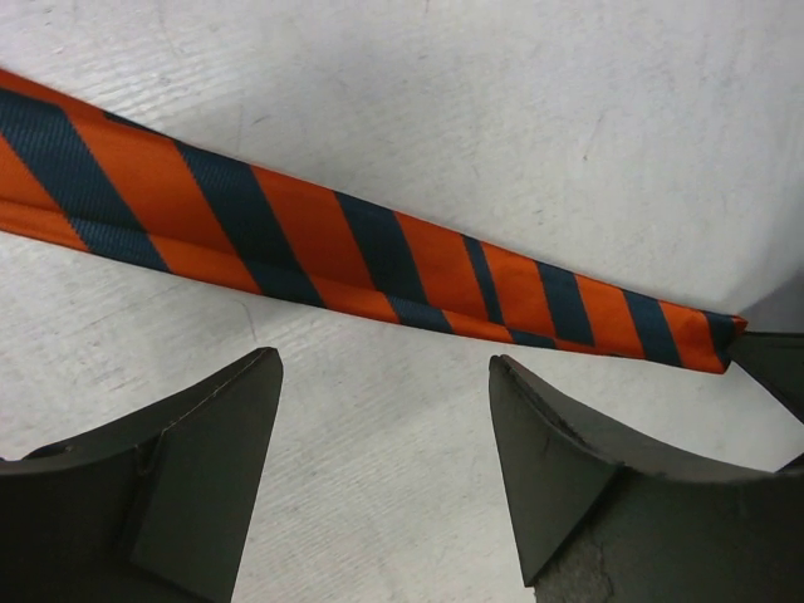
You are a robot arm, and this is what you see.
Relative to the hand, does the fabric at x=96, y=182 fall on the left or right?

left

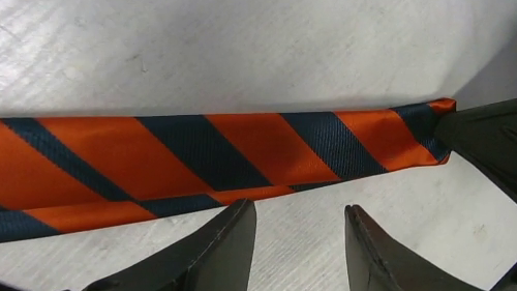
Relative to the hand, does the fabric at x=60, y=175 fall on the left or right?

left

